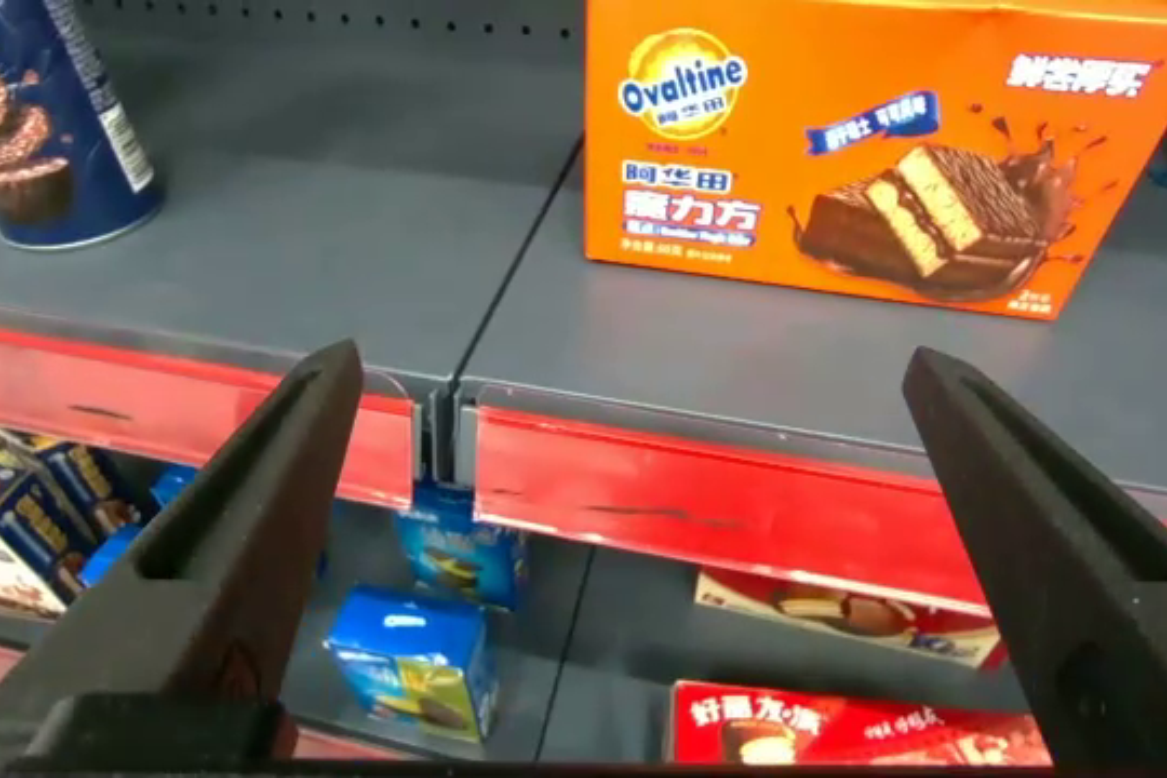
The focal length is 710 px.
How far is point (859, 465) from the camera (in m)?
0.216
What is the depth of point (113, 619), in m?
0.068
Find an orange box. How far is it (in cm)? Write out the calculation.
Location: (893, 141)
Opposite edges: (584, 159), (1148, 159)
Apparent size = 1148 − 584 = 564 px
Actual size ≈ 17.6 cm
Depth = focal length × actual size ÷ apparent size = 710 × 17.6 ÷ 564 = 22.2 cm
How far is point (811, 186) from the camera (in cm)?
24.0
